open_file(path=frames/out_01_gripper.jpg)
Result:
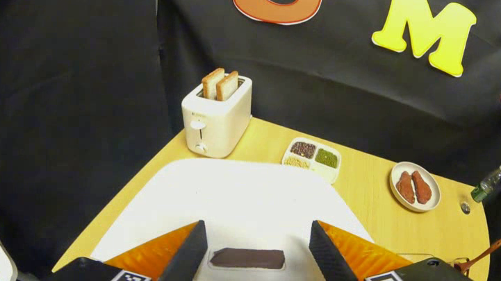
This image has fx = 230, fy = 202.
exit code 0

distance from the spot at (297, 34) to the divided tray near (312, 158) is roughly 16 inches
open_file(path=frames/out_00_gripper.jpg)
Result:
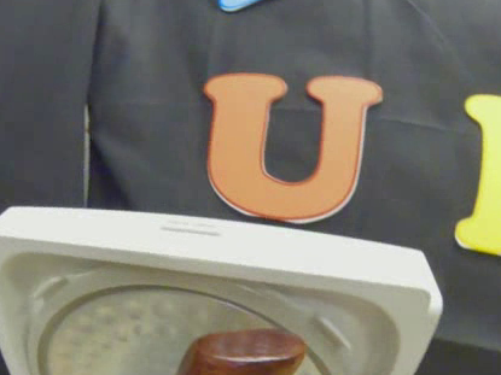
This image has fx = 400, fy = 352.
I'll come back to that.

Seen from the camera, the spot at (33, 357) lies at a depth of 6 inches.
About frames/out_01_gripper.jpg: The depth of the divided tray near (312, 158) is 21 inches.
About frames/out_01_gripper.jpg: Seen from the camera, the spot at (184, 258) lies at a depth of 4 inches.
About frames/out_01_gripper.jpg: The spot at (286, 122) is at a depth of 29 inches.
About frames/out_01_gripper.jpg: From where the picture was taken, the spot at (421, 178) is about 19 inches away.
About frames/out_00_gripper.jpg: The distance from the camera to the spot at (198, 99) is 27 inches.
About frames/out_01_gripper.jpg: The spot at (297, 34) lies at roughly 22 inches from the camera.
